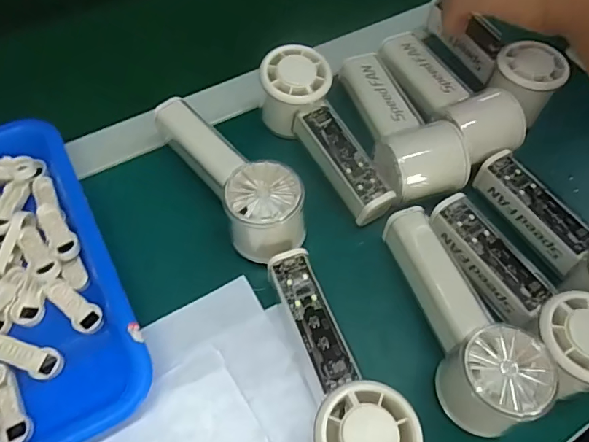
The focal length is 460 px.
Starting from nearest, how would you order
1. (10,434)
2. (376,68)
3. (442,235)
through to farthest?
1. (10,434)
2. (442,235)
3. (376,68)

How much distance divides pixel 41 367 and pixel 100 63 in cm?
36.9

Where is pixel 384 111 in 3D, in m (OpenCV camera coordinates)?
(0.075, -0.091, 0.384)

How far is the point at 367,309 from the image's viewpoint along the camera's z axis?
0.344 metres

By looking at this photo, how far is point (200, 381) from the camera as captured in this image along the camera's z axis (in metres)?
0.309

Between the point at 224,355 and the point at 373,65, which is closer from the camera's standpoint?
the point at 224,355

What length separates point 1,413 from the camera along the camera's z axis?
0.960ft

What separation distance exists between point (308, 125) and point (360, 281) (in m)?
0.129

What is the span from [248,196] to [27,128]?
19.5 centimetres

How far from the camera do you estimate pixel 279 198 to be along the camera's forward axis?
31.9 cm

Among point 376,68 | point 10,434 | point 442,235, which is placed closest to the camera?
point 10,434

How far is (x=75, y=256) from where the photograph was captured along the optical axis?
1.093 feet

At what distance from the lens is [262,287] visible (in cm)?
34.2

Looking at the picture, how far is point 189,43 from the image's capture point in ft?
1.894

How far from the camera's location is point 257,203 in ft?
1.038

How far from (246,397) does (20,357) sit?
6.04 inches

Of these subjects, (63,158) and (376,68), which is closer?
(63,158)

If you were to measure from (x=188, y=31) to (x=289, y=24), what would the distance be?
0.426 feet

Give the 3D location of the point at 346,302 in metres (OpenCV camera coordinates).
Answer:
(0.039, 0.061, 0.347)

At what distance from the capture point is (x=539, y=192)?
0.353 meters

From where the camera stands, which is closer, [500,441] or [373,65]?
[500,441]

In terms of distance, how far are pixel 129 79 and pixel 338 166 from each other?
334 mm

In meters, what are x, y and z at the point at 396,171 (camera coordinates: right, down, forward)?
(0.076, -0.037, 0.342)
